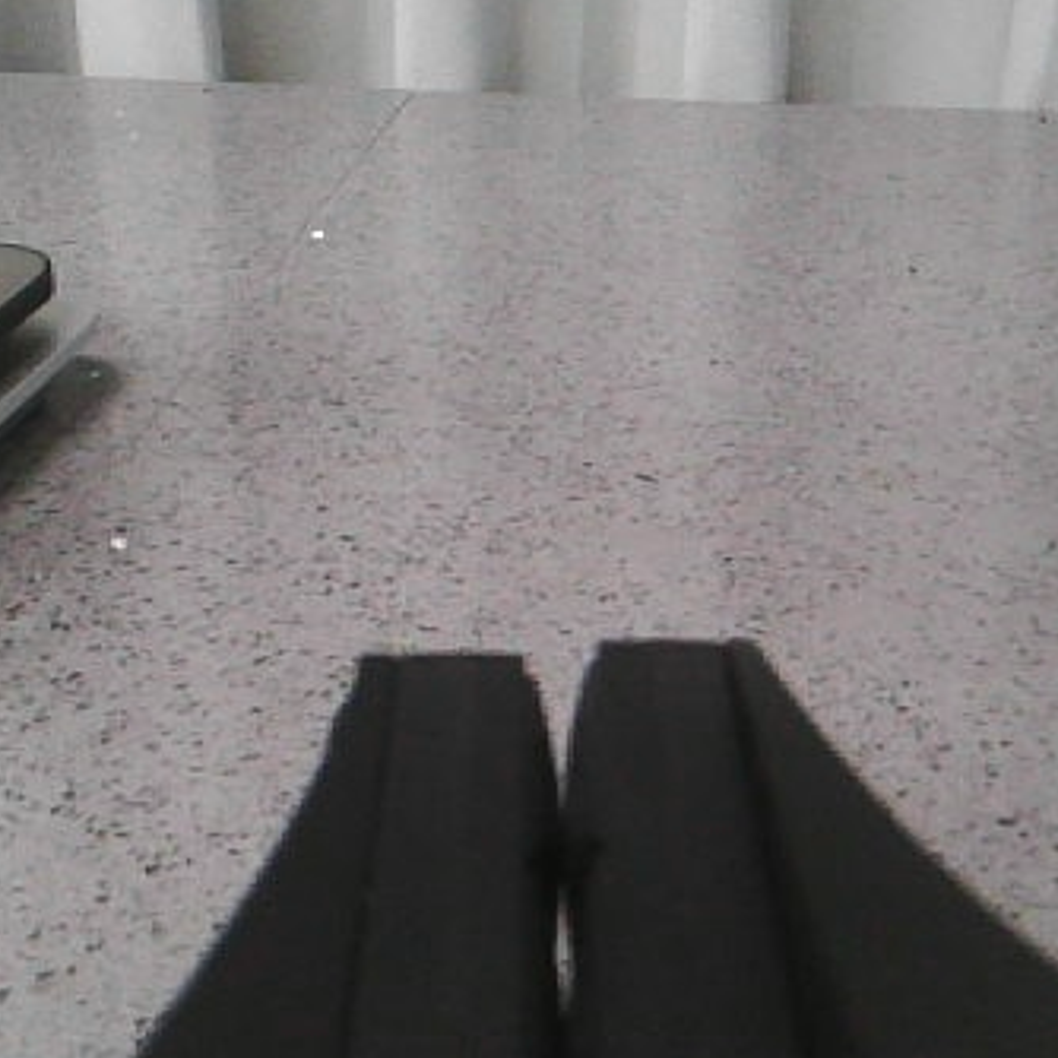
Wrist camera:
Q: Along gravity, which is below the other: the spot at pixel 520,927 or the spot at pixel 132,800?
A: spot at pixel 132,800
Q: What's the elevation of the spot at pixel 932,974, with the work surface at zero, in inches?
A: 4.9
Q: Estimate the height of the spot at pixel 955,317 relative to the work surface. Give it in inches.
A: 0.0
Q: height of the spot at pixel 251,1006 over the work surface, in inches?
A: 4.8
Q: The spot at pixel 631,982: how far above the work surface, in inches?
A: 4.7
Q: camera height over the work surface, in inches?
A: 7.0
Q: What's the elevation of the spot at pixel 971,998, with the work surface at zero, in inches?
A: 4.9
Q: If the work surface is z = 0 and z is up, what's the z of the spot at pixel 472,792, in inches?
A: 4.7
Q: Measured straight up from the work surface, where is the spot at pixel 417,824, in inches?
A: 4.7
